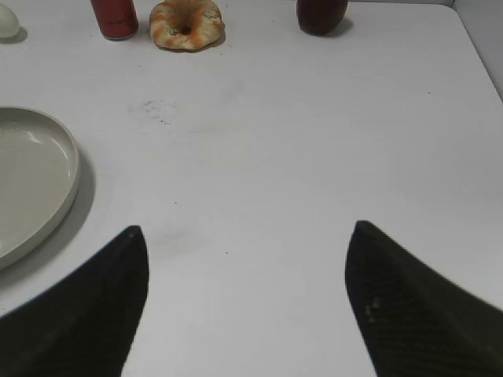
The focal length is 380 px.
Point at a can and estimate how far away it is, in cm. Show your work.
Position in the image: (114, 16)
Opposite edges: (97, 20), (137, 20)
Apparent size = 137 - 97 = 40 px
Physical size: about 4.8 cm
Depth = focal length * physical size / apparent size = 380 * 4.8 / 40 = 45.6 cm
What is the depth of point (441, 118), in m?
0.390
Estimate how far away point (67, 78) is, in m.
0.453
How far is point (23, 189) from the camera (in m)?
0.350
